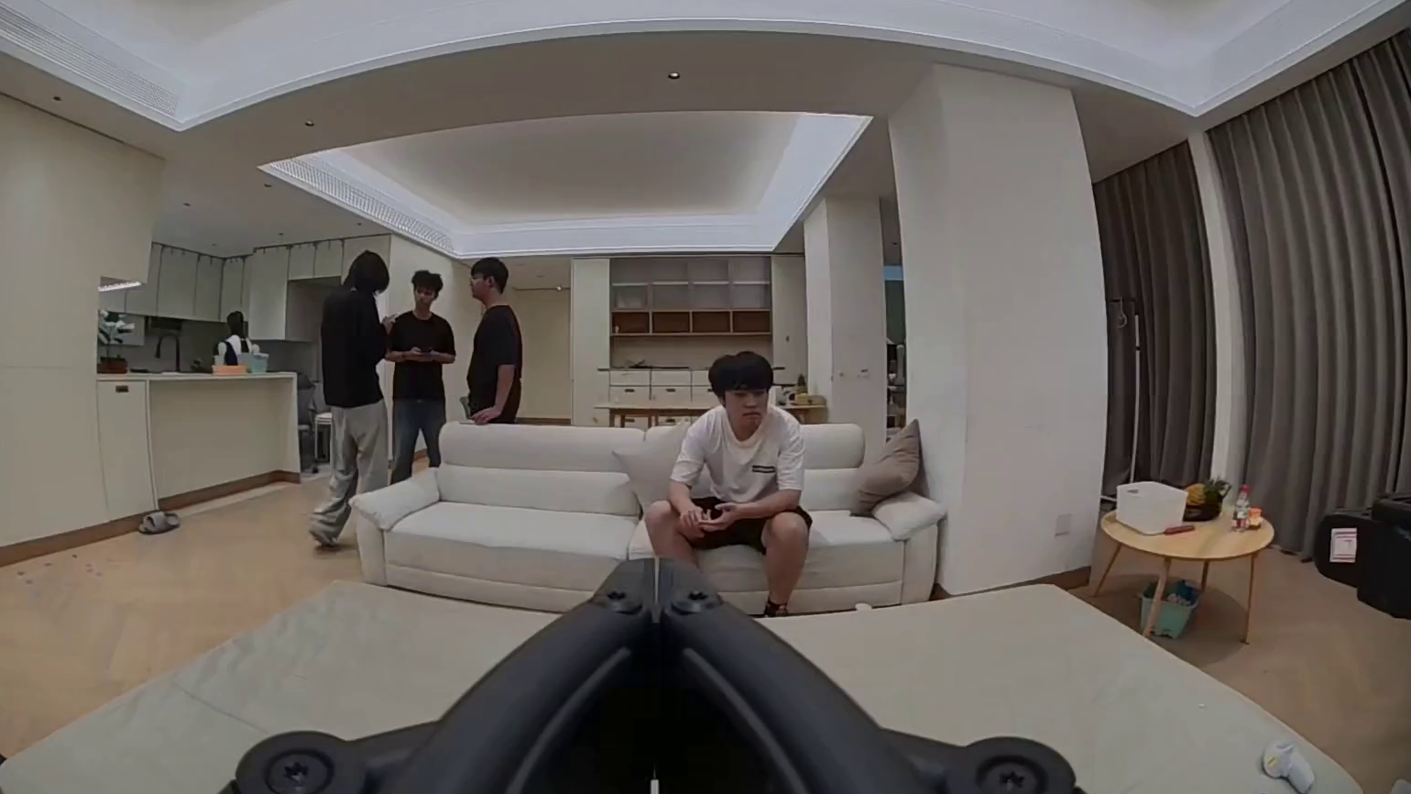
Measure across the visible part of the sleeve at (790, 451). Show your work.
Actual size ≈ 26.4 cm
Opposite edges: (789, 490), (792, 420)
Apparent size = sqrt((792 - 789)^2 + (490 - 420)^2) = 70 px
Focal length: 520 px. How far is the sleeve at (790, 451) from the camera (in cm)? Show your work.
Distance = focal length * actual size / apparent size = 520 * 26.4 / 70 = 196.1 cm
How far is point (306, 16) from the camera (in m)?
1.793
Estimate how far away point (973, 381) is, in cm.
182.2
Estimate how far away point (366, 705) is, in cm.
68.9
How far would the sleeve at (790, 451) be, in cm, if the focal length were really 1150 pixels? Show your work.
Distance = focal length * actual size / apparent size = 1150 * 26.4 / 70 = 433.7 cm
